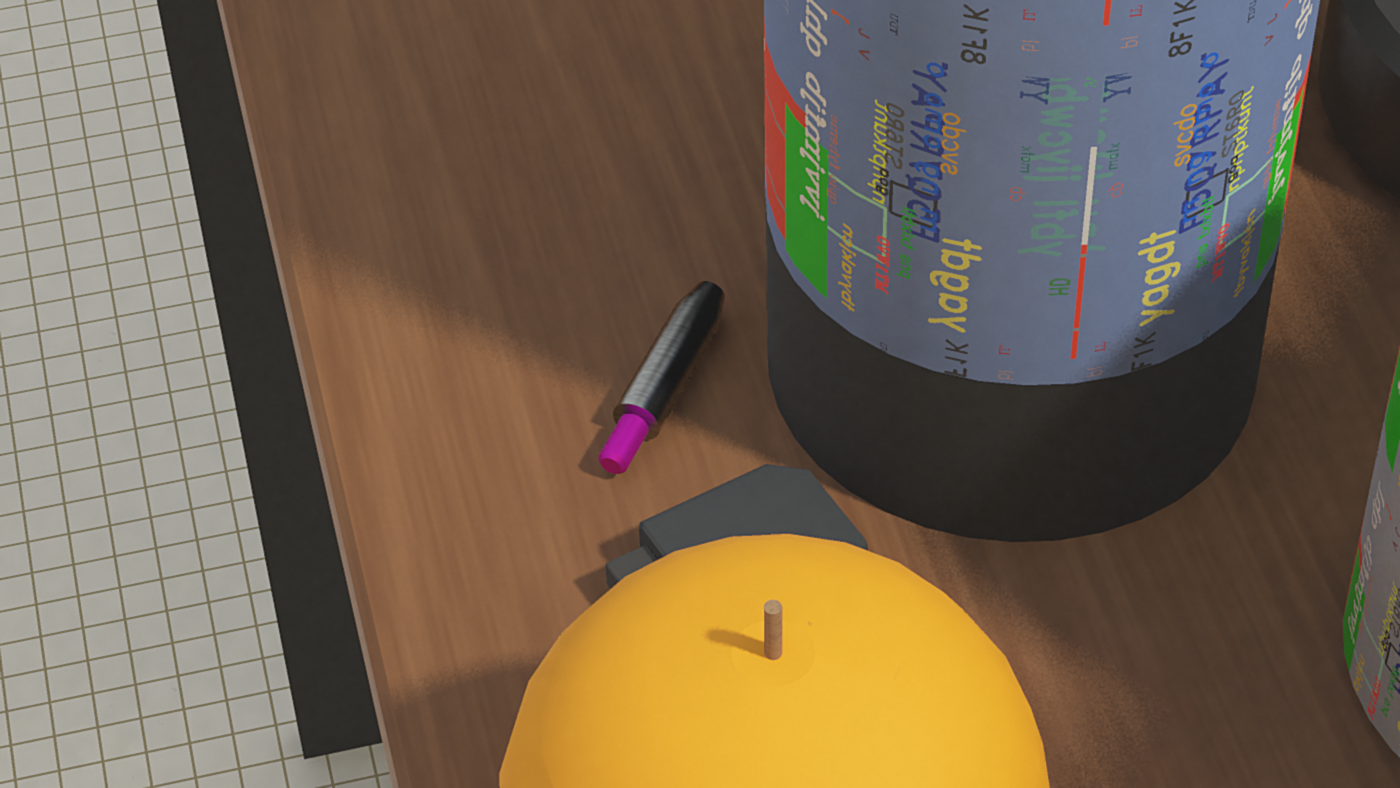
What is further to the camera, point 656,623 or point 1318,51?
point 1318,51

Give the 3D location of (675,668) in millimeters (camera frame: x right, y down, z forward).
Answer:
(-3, 38, 434)

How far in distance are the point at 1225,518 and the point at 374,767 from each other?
108.4 centimetres

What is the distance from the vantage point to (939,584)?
535mm

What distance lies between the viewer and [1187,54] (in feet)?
1.52

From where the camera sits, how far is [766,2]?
501 millimetres

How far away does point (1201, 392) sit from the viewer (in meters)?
0.53

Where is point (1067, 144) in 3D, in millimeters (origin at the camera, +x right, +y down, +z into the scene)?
(55, -37, 472)

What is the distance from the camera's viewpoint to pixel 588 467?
0.55m

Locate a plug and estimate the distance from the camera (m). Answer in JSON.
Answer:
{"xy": [663, 374], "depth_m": 0.557}

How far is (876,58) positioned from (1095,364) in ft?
0.23

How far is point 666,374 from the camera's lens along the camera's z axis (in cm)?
55.7

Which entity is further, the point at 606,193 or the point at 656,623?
the point at 606,193

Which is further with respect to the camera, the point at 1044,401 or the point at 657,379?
the point at 657,379

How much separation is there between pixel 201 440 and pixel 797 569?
1319mm

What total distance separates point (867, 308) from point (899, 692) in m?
0.10

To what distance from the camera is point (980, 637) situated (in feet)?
1.48

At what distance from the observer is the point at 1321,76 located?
60.8 centimetres
